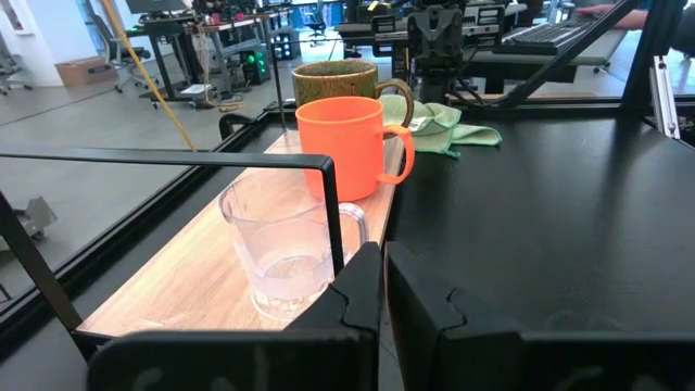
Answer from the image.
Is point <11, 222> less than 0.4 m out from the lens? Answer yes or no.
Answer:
Yes
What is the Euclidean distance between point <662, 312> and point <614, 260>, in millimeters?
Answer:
61 mm
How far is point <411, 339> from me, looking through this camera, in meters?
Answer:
0.076 m
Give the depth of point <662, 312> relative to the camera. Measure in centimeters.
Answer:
26.9 cm
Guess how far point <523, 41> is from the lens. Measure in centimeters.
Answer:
86.3 cm
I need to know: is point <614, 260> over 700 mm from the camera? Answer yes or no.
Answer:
No
